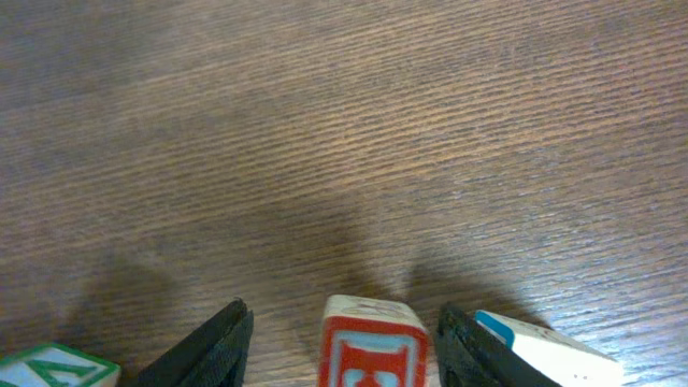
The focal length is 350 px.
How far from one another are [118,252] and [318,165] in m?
0.08

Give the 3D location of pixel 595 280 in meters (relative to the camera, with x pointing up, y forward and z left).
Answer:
(-0.032, 0.127, -0.094)

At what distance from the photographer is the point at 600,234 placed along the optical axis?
129mm

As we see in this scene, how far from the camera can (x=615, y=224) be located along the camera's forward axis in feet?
0.42

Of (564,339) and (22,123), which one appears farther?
(22,123)

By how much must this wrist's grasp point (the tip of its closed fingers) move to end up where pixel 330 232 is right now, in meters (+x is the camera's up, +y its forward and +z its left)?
(0.020, 0.037, 0.004)

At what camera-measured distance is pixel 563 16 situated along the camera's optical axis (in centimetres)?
13.9

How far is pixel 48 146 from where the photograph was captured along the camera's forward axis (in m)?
0.14

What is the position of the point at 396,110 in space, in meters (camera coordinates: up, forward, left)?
(0.032, 0.136, -0.022)

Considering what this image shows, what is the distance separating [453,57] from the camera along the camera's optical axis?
0.14 metres

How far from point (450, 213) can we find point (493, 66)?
2.41 inches

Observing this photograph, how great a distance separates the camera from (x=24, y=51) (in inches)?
5.59

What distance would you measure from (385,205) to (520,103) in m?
0.07

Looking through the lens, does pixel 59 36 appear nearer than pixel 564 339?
No

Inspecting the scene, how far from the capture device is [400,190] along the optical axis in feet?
0.43

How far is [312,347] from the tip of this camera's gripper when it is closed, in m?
0.04

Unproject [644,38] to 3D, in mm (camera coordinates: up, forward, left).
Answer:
(61, 137, -120)

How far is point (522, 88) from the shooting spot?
136 mm

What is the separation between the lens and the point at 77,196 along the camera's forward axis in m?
0.14

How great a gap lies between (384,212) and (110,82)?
0.399ft

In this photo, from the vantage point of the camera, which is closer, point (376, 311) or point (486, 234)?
point (376, 311)

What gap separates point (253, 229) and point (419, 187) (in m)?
0.07

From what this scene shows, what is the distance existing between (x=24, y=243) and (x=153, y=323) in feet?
0.20

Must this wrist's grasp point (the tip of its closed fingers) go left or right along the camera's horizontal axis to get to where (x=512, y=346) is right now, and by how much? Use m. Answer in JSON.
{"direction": "right", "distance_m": 0.048}

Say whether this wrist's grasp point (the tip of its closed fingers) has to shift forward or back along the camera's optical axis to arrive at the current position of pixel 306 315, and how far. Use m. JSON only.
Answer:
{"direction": "forward", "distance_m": 0.034}
